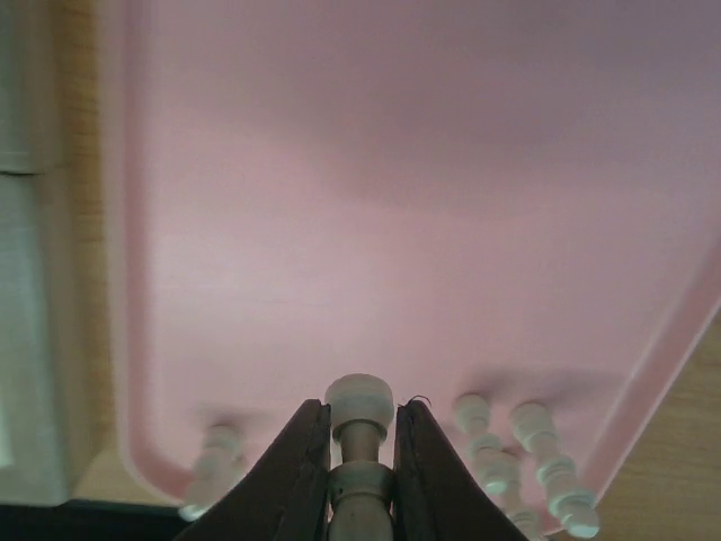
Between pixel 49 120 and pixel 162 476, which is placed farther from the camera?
pixel 162 476

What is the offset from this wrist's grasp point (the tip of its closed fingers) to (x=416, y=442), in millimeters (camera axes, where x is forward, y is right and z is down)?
(-24, 8, -6)

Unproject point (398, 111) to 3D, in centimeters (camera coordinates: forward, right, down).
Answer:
(14.1, 1.2, -5.1)

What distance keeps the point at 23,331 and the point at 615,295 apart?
0.714ft

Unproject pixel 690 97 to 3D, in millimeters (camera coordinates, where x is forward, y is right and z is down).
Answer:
(142, 107, -56)

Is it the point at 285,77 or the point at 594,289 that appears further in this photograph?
the point at 594,289

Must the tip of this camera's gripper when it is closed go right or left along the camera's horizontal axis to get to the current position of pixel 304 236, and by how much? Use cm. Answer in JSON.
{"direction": "left", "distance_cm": 2.1}

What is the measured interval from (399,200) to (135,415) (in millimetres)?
141

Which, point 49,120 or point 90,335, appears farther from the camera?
point 90,335

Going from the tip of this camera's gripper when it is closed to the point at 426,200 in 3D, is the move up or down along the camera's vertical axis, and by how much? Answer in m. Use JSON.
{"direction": "up", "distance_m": 0.058}

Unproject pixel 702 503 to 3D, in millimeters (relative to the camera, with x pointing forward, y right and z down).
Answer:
(235, 183, 125)

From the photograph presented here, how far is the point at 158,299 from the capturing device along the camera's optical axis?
163 millimetres

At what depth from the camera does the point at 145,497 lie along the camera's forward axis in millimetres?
217

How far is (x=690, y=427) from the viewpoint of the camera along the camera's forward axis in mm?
211

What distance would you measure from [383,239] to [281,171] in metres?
0.043

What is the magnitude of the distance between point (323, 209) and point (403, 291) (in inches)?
1.76

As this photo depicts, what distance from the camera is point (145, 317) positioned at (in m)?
0.165

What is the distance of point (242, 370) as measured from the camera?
184 millimetres

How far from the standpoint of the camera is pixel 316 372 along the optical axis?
0.186 m

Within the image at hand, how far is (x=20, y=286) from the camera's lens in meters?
0.140

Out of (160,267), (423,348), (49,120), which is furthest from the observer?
(423,348)

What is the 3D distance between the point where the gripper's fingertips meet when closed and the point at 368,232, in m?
0.080

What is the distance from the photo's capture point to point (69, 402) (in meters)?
0.169

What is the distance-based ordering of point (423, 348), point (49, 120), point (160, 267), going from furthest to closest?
point (423, 348) → point (160, 267) → point (49, 120)

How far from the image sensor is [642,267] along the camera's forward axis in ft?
0.558

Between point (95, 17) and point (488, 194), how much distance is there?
0.134 meters
